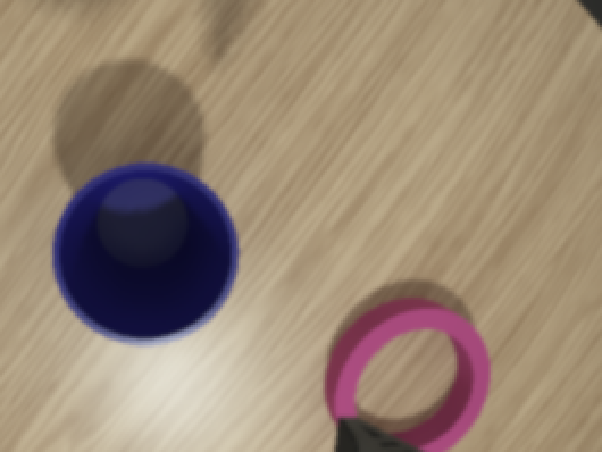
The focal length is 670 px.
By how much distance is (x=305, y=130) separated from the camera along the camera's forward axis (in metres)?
0.367

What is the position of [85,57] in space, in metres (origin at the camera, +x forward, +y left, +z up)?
(0.332, 0.110, 0.089)

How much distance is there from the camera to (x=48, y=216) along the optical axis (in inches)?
13.38

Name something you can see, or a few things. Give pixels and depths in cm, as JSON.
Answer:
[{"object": "cup", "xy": [146, 253], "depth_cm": 35.2}]

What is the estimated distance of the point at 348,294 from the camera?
389mm

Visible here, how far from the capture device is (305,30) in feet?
1.176

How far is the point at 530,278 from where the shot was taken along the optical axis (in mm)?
419

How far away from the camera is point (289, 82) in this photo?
0.361 meters

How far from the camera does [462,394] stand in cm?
40.4

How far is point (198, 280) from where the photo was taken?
307mm

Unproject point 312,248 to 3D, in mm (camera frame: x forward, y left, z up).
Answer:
(379, -6, -13)
